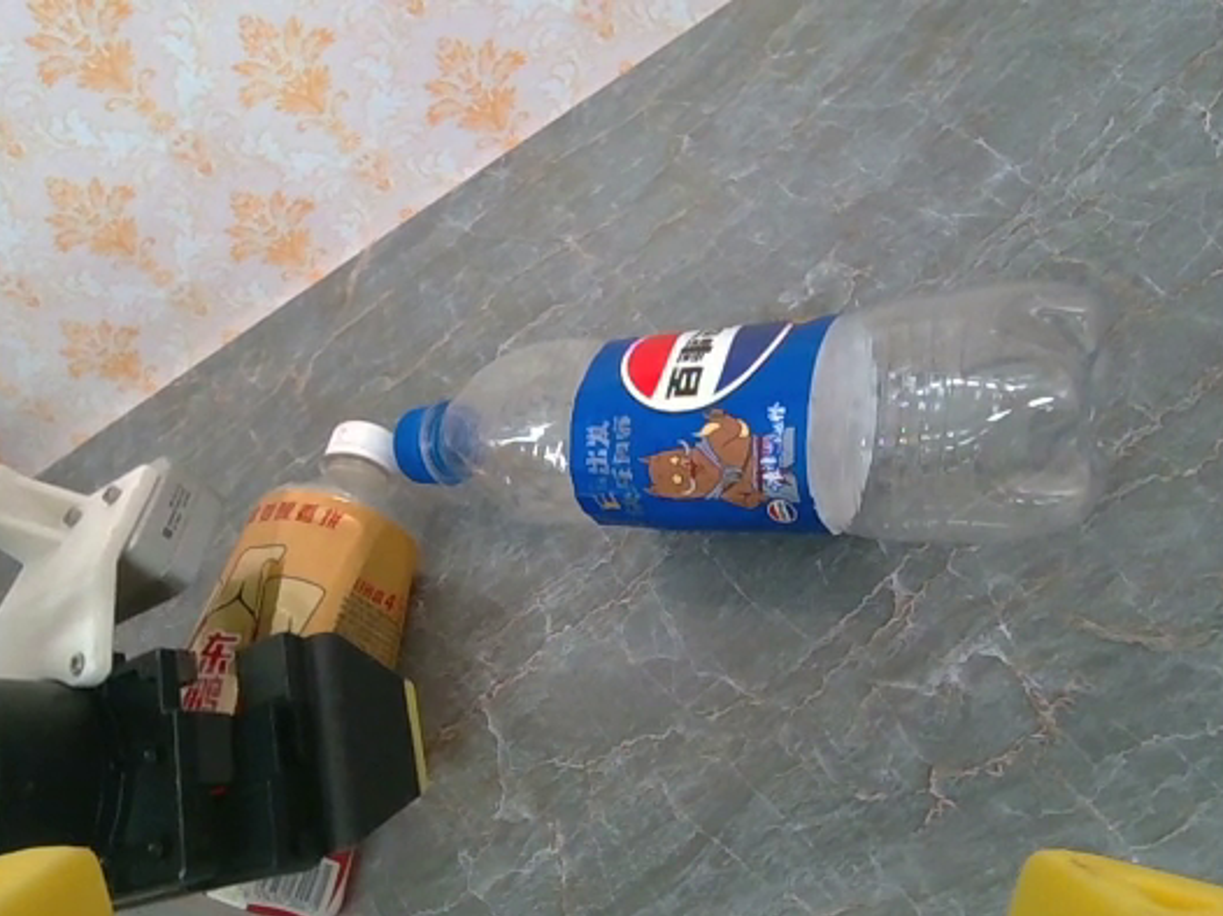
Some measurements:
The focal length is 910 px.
### How wide should I open the fingers to get around the bottle located at (910, 419)? Give it in cm.
5.7

### Camera distance of the label located at (689, 419)? Give it in cm.
25.2

### Any idea how far the label located at (689, 419) is from the bottle located at (910, 419)? Give it in cm.
5.9

